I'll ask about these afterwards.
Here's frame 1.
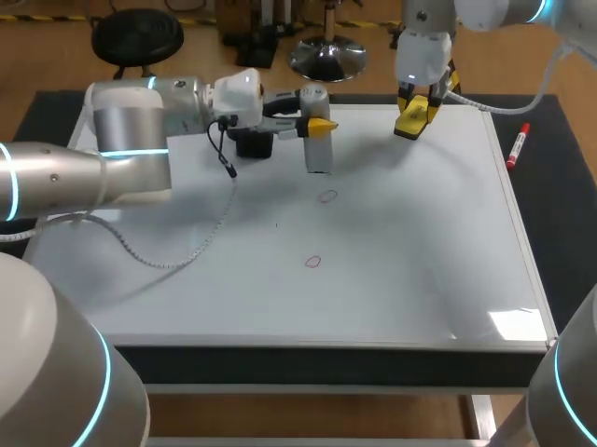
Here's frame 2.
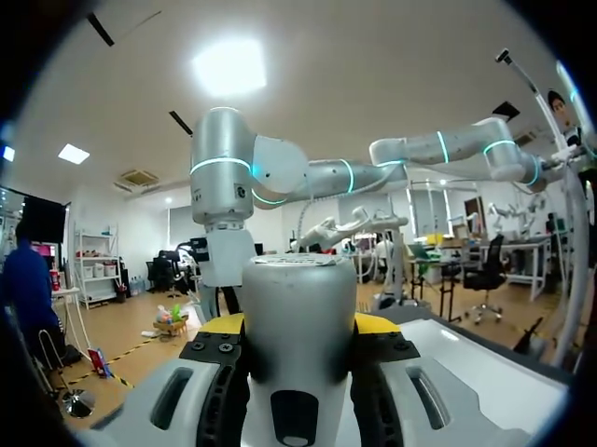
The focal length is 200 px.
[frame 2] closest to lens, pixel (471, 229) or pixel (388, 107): Pixel (388, 107).
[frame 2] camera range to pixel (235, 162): 26 centimeters.
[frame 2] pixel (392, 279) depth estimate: 203 centimeters.
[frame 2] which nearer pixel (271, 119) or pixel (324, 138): Pixel (271, 119).
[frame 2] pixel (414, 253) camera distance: 213 centimeters.
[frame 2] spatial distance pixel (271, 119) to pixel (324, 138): 97 centimeters.
